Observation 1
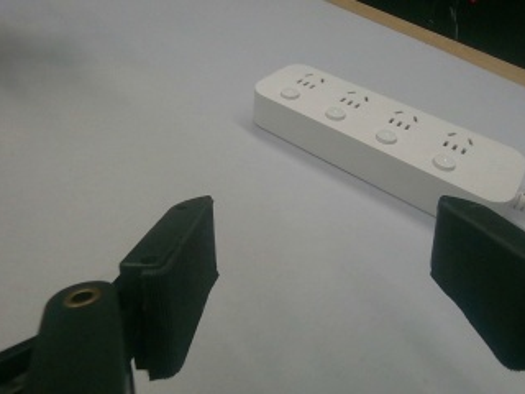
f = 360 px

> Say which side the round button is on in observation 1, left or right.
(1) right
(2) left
1
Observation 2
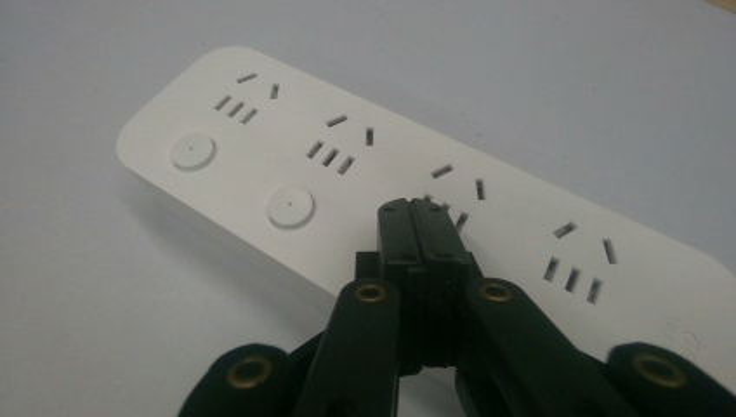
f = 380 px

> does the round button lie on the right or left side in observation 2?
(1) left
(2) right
1
